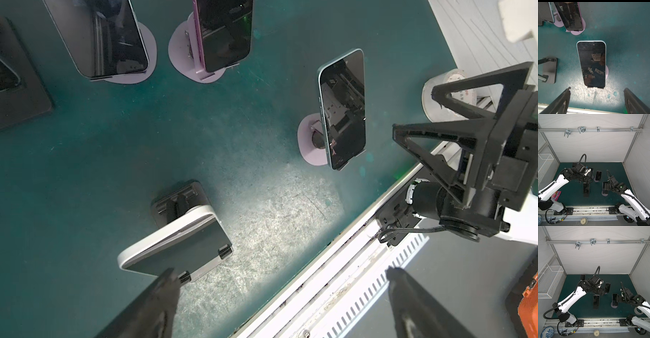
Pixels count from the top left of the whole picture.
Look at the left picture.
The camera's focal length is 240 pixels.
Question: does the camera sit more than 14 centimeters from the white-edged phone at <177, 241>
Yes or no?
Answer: Yes.

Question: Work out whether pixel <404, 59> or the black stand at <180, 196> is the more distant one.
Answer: pixel <404, 59>

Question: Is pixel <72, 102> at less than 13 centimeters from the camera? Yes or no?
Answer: No.

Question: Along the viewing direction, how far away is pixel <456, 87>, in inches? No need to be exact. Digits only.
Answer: 9

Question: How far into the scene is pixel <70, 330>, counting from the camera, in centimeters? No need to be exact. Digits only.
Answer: 32

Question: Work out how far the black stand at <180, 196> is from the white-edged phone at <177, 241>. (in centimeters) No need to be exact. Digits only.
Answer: 15

